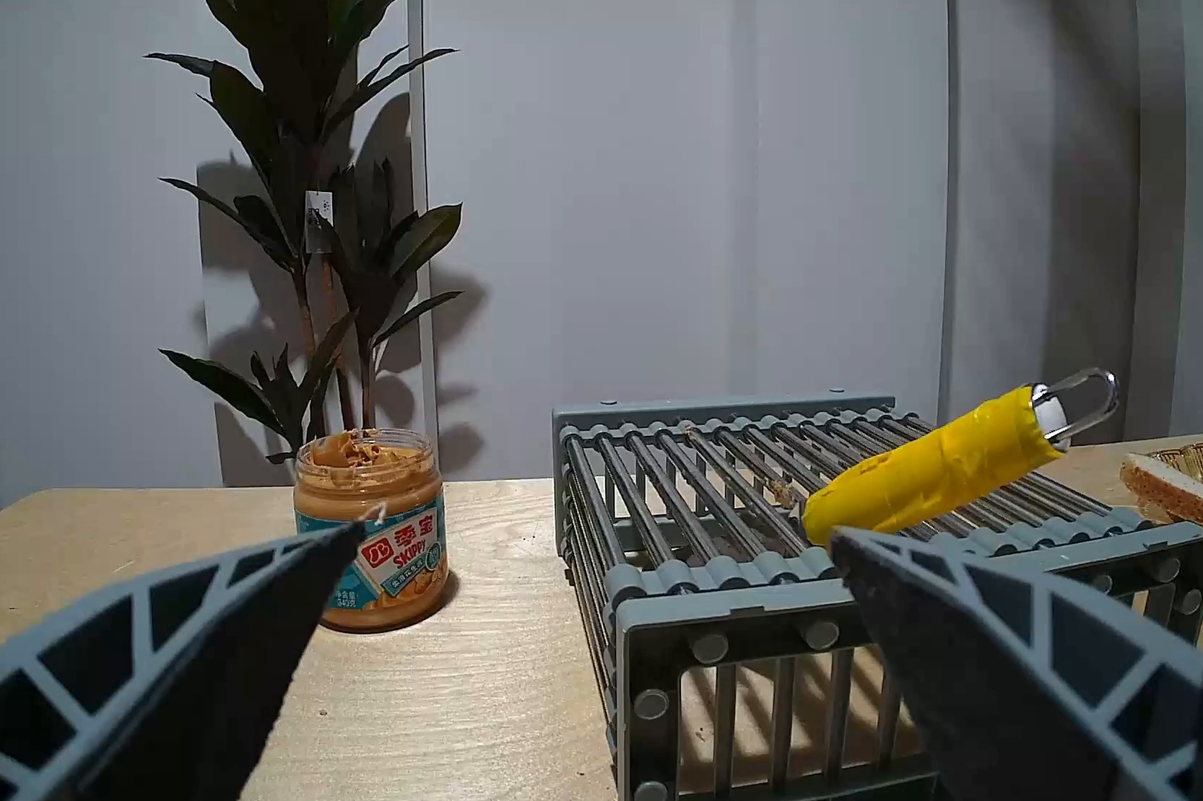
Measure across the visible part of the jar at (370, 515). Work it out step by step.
Actual span ≈ 10.3 cm
Edges: (361, 430), (383, 628)
Span in pixels = sqrt((383 - 361)^2 + (628 - 430)^2) = 199 px
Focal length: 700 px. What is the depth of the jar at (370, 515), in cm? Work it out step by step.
Depth = focal length * actual span / span in pixels = 700 * 10.3 / 199 = 36.2 cm
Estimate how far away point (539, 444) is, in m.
1.873
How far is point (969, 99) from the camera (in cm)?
186.0
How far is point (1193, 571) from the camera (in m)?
0.215
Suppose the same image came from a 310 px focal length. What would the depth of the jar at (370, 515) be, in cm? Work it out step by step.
Depth = focal length * actual span / span in pixels = 310 * 10.3 / 199 = 16.0 cm
